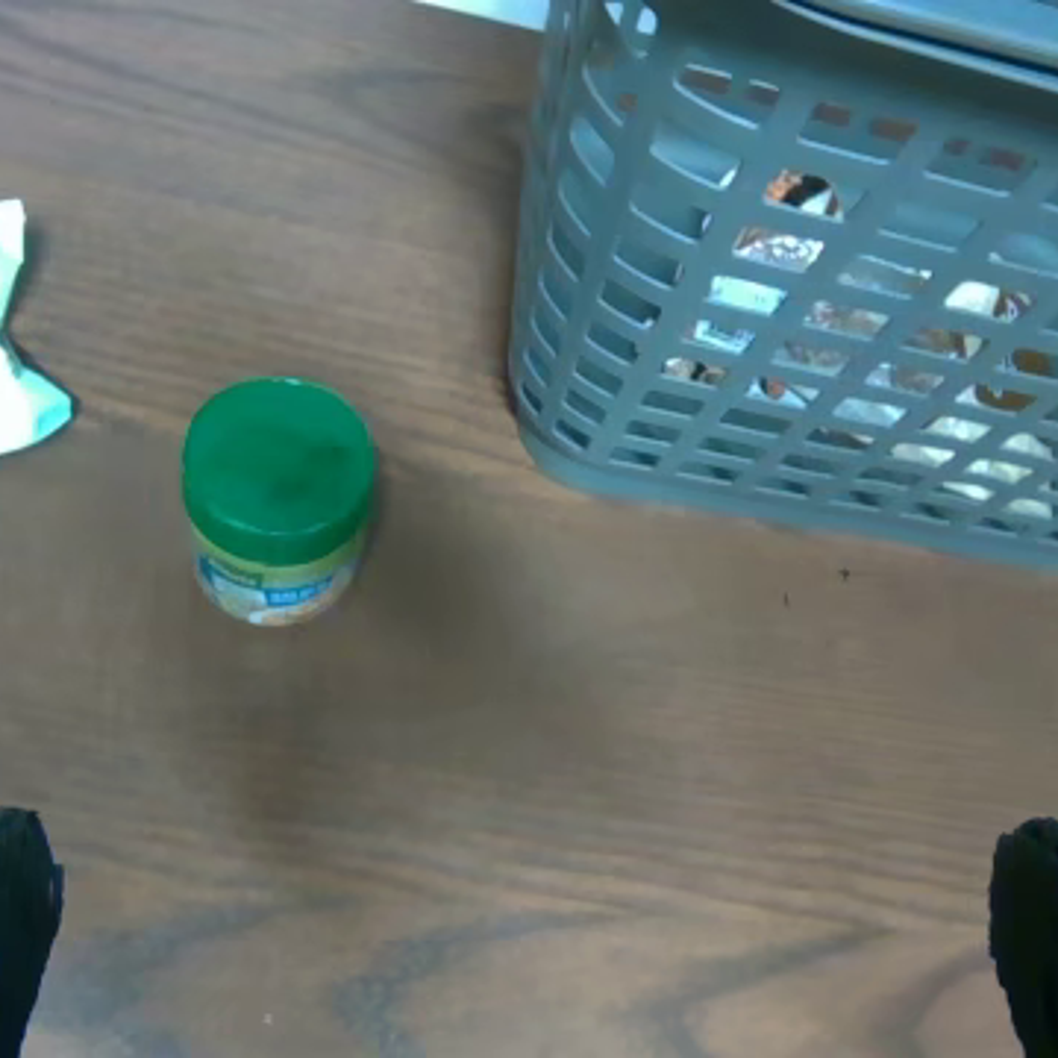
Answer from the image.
Input: how wide is the green-lidded jar, more than 100 mm? True or false?
Output: False
Input: The green-lidded jar — how long is it? Answer in a sentence.
Output: I'd say 94 mm.
Input: Guess how far the green-lidded jar is from the lens. Tell me briefly.
Output: Estimated at 331 mm.
